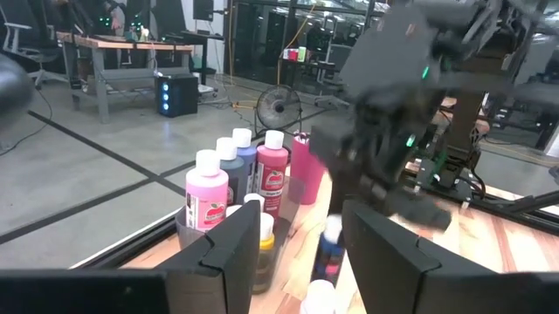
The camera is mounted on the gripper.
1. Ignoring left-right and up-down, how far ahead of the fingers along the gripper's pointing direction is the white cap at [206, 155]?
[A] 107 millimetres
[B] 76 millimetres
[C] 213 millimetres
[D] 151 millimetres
[C]
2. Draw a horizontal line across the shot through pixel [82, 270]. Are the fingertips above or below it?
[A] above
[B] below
[A]
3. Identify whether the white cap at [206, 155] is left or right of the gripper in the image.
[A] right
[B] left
[B]
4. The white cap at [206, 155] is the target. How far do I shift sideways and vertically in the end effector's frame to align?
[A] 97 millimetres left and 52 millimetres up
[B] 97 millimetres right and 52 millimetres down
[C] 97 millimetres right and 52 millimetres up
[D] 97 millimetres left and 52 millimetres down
[D]
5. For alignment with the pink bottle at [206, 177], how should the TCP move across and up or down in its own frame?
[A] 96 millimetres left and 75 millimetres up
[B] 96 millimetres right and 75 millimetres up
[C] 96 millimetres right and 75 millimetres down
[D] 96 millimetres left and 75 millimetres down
[D]
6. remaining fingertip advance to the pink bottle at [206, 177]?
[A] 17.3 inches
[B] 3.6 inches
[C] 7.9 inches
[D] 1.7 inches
[C]
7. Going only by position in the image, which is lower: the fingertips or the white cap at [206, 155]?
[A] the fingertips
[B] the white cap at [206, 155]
[A]
